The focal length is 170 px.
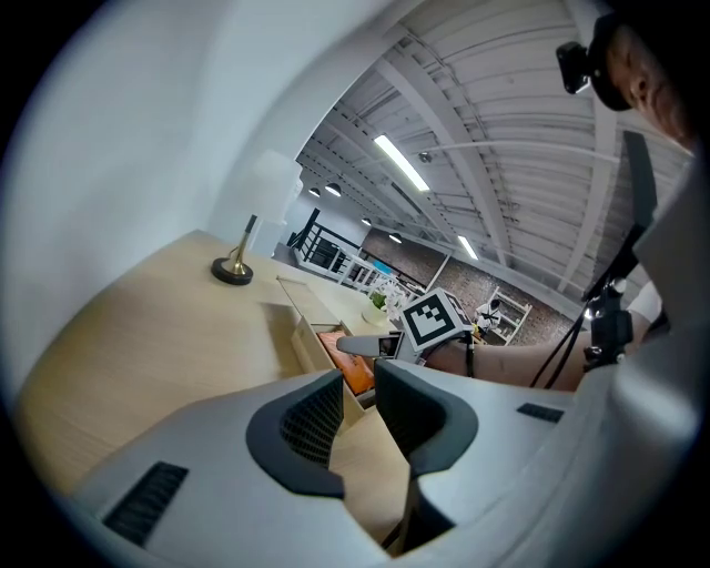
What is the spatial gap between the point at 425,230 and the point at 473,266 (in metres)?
1.672

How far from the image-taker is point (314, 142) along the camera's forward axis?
3411 mm

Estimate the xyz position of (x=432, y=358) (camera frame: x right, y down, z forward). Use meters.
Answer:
(0.101, 0.103, 0.203)

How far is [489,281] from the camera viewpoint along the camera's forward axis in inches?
142.42

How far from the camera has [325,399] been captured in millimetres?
83

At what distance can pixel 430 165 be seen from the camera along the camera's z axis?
7.765 feet

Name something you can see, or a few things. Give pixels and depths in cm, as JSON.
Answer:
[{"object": "pack", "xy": [353, 373], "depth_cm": 26.8}, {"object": "container", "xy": [298, 306], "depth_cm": 38.3}]

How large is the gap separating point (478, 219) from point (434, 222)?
1.156 meters

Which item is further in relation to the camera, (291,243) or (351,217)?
(351,217)

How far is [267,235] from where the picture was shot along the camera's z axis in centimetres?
147.9

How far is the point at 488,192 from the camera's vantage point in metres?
1.926

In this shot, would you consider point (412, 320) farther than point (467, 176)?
No

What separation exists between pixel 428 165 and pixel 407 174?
79.5cm

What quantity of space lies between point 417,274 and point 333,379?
4.756 metres

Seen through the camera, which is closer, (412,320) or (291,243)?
(412,320)

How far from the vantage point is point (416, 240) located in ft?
15.682

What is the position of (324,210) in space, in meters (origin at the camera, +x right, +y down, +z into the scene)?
(-1.013, -2.238, 4.854)

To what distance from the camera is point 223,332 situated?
0.270 metres
